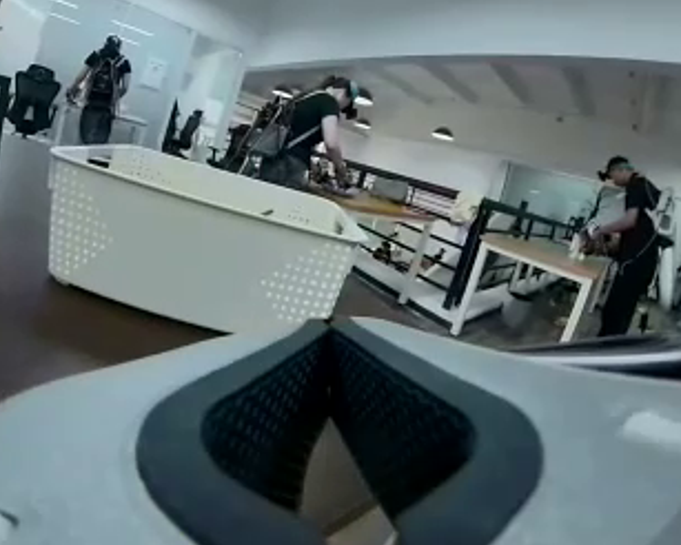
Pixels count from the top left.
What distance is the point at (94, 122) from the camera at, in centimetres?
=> 247.5 cm
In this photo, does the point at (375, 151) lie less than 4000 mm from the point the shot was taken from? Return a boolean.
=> false
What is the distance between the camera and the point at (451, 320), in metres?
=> 2.523 m
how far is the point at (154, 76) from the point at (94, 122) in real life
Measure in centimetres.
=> 211.6 cm
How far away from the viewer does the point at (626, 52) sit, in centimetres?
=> 154.5 cm
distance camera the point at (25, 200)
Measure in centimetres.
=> 44.5 cm
